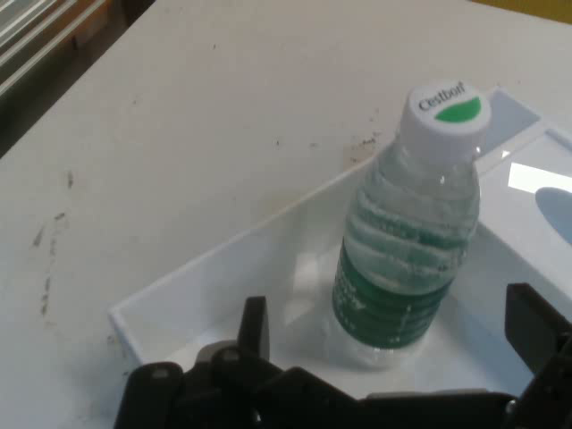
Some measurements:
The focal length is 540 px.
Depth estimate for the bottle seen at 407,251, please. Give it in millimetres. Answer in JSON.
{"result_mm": 242}
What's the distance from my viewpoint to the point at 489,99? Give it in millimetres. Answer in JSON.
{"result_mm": 390}
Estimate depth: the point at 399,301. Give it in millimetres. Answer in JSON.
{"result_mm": 262}
